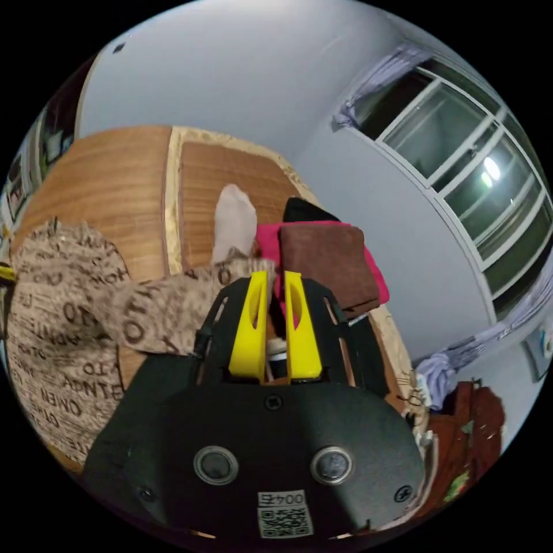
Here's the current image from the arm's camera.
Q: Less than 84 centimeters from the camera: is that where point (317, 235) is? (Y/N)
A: Y
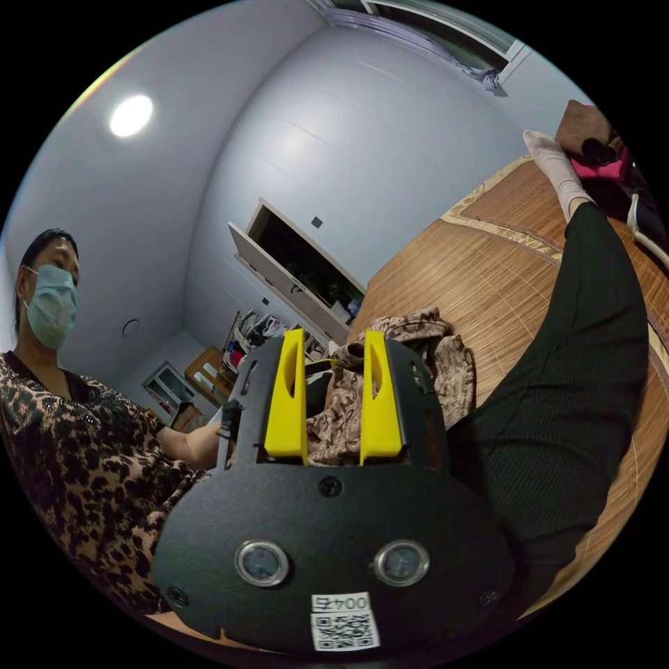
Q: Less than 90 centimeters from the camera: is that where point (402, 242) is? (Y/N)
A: N
